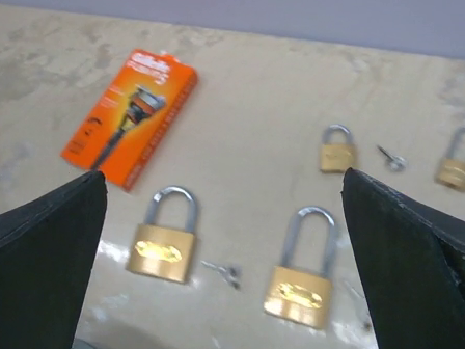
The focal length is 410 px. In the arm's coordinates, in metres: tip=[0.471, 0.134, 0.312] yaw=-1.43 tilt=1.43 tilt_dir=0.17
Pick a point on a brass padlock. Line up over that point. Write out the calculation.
Brass padlock: at (161, 250)
Spot straight below the gripper: (280, 303)
Error right in the image ≈ -0.122 m
Error up in the image ≈ 0.055 m
Image right, in the arm's axes = (cos(yaw), sin(yaw)) = (cos(-1.43), sin(-1.43)) = (0.140, -0.990)
Image up, in the arm's axes = (-sin(yaw), cos(yaw)) = (0.990, 0.140)
Move = error right × image right + error up × image up = -0.122 × (0.140, -0.990) + 0.055 × (0.990, 0.140) = (0.037, 0.128) m
Goal = tip + move = (0.471, 0.134) + (0.037, 0.128) = (0.508, 0.262) m
Distance to move = √(0.037² + 0.128²) = 0.133 m
Lined up before moving (within 0.02 m)? 0.133 ≥ 0.02, so no
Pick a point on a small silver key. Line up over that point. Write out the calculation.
Small silver key: at (397, 164)
Spot straight below the gripper: (280, 303)
Error right in the image ≈ 0.133 m
Error up in the image ≈ 0.136 m
Image right, in the arm's axes = (cos(yaw), sin(yaw)) = (cos(-1.43), sin(-1.43)) = (0.140, -0.990)
Image up, in the arm's axes = (-sin(yaw), cos(yaw)) = (0.990, 0.140)
Move = error right × image right + error up × image up = 0.133 × (0.140, -0.990) + 0.136 × (0.990, 0.140) = (0.153, -0.113) m
Goal = tip + move = (0.471, 0.134) + (0.153, -0.113) = (0.624, 0.021) m
Distance to move = √(0.153² + (-0.113)²) = 0.190 m
Lined up before moving (within 0.02 m)? 0.190 ≥ 0.02, so no
